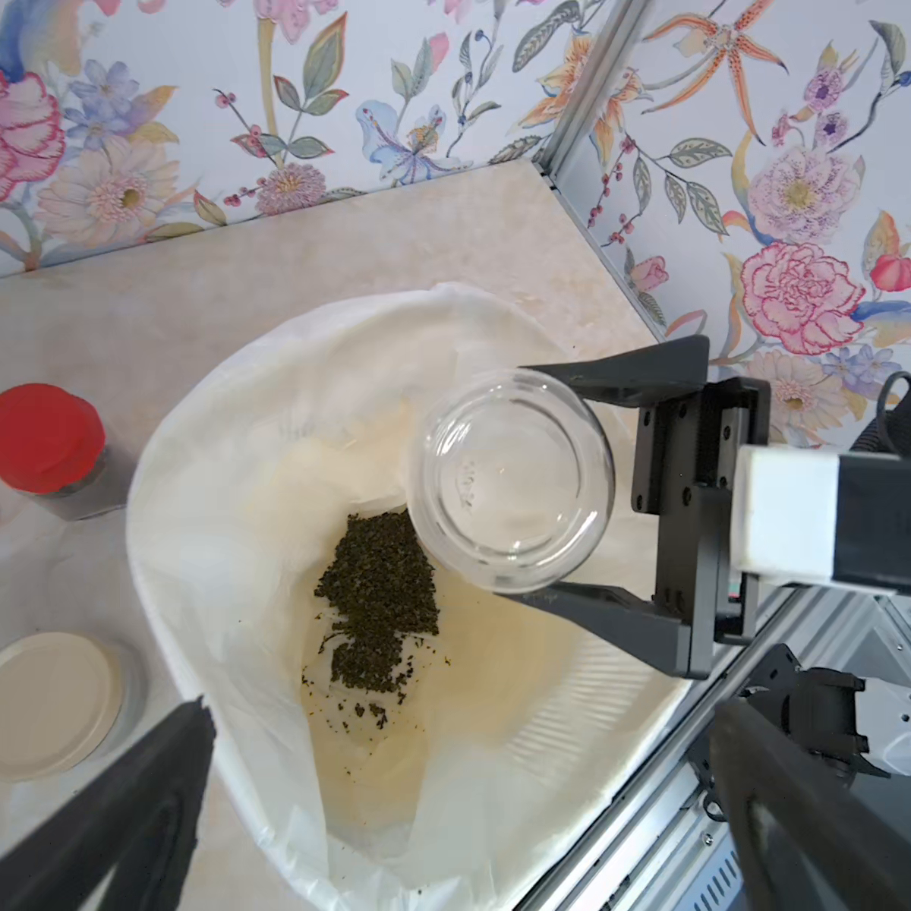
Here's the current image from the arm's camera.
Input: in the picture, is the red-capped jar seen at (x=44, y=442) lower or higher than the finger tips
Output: higher
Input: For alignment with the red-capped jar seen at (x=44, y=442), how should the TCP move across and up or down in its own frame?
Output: left 29.2 centimeters, then down 7.1 centimeters
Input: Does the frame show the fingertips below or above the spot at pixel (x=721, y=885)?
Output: above
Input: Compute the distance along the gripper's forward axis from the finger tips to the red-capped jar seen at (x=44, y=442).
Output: 25.5 centimeters
